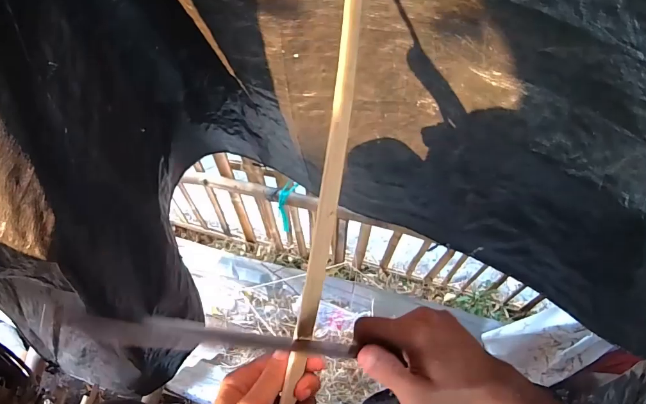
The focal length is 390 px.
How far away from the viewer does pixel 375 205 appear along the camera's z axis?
81.4 cm

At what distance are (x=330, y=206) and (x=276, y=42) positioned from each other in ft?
1.036

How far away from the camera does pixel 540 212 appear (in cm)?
62.6

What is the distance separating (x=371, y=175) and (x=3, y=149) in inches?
23.33

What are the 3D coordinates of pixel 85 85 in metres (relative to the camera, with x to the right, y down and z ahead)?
(-0.315, -0.170, 0.451)

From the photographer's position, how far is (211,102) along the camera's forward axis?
2.618ft

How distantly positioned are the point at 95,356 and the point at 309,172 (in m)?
0.740

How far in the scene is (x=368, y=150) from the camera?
67.6cm

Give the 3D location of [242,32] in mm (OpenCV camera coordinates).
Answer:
(-100, -231, 490)

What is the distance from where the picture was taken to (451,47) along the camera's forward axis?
1.540 feet

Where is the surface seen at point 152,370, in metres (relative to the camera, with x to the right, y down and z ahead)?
(-0.355, 0.356, 0.723)

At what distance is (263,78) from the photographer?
57.4 cm

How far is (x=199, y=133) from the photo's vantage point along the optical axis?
35.74 inches

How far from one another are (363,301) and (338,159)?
101.4cm

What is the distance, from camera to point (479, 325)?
3.837 feet

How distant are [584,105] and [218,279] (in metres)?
1.209

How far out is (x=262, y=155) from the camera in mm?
938
